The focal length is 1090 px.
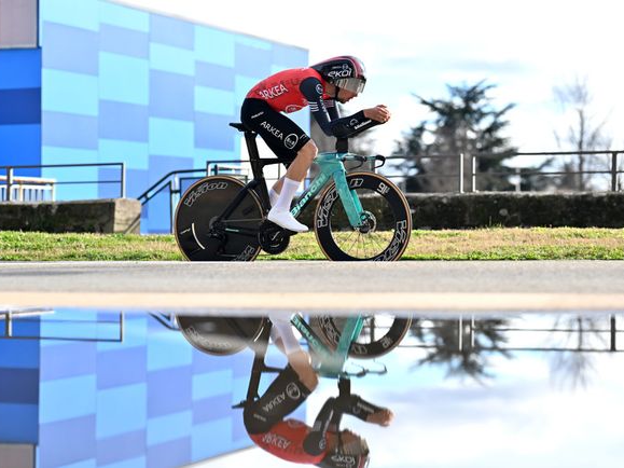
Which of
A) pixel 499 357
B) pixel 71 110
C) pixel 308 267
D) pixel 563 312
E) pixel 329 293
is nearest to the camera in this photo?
pixel 499 357

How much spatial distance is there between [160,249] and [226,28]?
83.7 feet

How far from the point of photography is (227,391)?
8.39 feet

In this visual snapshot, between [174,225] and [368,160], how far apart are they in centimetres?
184

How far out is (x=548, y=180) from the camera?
54.6 m

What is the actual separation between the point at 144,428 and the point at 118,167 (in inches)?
1233

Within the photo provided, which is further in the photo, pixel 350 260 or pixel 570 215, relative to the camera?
pixel 570 215

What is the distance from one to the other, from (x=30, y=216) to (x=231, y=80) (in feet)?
59.5

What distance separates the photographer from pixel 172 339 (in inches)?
142

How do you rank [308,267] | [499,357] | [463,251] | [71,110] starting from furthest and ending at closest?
[71,110] → [463,251] → [308,267] → [499,357]

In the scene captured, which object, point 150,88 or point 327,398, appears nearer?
point 327,398

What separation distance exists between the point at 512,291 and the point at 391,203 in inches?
131

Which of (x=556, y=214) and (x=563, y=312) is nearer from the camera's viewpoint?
(x=563, y=312)

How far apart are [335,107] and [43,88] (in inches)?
963

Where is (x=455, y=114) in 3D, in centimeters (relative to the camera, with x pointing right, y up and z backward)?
(733, 609, -5580)

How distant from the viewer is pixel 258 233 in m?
8.85

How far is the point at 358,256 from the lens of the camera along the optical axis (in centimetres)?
896

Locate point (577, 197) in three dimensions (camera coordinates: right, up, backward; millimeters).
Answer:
(4281, 583, -17602)

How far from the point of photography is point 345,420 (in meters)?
2.18

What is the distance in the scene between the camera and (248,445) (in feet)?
6.55

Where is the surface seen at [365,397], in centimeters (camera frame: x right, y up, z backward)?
(12, -36, -243)

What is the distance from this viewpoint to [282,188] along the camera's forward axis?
8720 millimetres

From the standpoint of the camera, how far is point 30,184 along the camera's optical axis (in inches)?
1175
